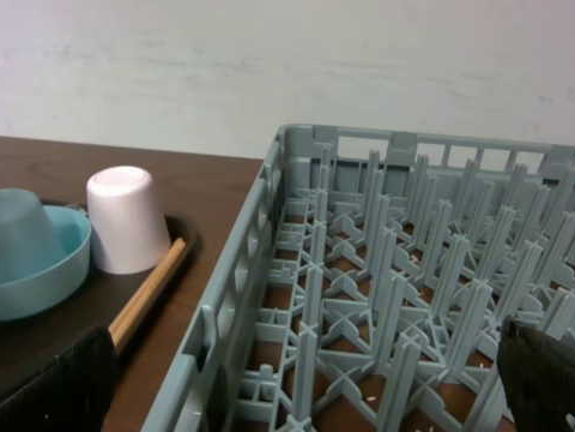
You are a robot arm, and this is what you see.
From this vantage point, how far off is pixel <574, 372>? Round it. ~0.07 m
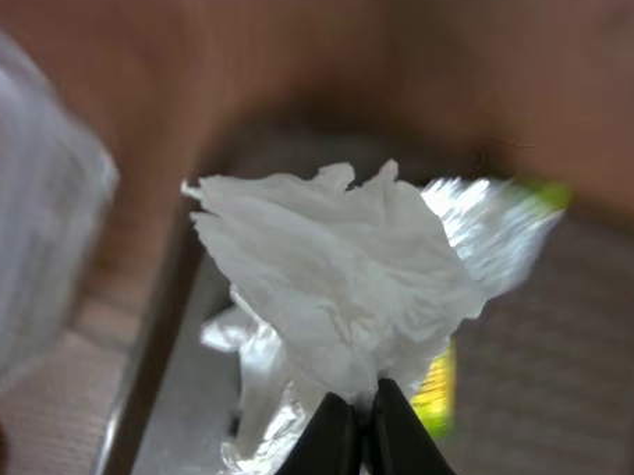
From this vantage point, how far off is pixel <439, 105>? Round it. ~0.25 m
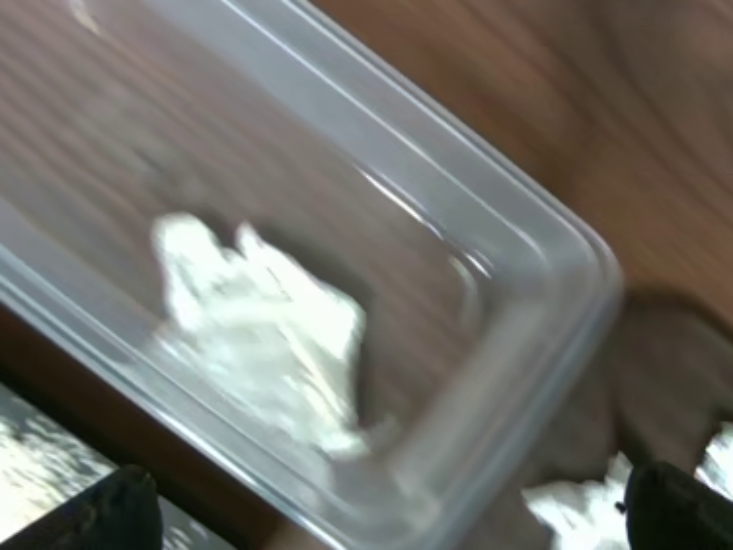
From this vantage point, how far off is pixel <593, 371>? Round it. ~0.30 m
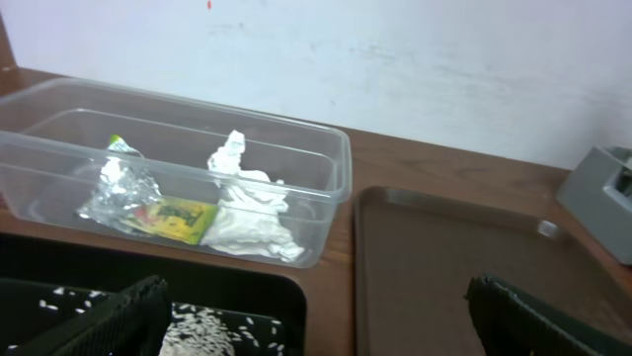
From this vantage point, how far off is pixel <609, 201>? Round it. ~0.44 m
